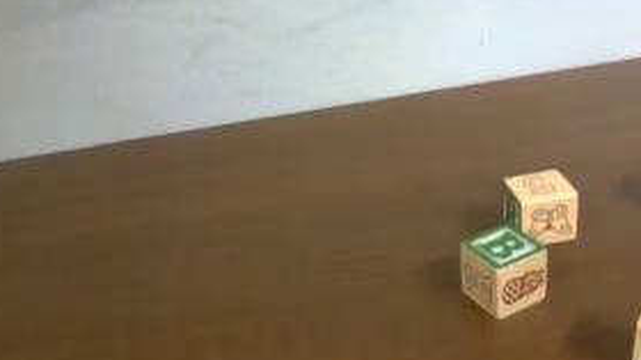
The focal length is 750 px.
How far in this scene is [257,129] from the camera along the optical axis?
0.622 metres

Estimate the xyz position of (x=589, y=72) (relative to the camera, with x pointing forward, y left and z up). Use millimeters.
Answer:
(629, -215, 86)

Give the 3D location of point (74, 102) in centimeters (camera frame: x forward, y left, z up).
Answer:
(62.5, 21.2, 6.7)

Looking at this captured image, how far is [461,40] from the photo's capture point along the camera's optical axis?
0.623m

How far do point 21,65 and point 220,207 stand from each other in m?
0.234

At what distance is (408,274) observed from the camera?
41.9 cm

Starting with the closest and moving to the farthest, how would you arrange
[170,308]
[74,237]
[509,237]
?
1. [509,237]
2. [170,308]
3. [74,237]

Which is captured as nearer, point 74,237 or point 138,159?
point 74,237

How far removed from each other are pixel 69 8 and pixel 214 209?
0.217 m

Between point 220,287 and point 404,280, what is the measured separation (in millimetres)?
105

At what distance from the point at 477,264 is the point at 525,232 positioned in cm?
5.4

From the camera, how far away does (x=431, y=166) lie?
524 millimetres

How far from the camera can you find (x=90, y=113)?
2.068 feet

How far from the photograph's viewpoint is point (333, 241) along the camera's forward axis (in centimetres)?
45.7

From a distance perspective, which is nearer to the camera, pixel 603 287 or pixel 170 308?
pixel 603 287

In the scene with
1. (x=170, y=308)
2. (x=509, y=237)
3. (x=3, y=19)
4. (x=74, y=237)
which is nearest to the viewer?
(x=509, y=237)

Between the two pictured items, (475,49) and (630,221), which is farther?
(475,49)

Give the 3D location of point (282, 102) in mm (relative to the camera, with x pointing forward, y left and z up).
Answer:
(638, 34, 66)

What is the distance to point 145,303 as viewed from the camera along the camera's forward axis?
0.423 metres

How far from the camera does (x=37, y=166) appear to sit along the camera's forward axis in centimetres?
61.8

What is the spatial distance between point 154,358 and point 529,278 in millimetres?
194

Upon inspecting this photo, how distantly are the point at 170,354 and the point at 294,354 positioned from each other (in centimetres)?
6.6

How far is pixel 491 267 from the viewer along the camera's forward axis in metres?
0.364
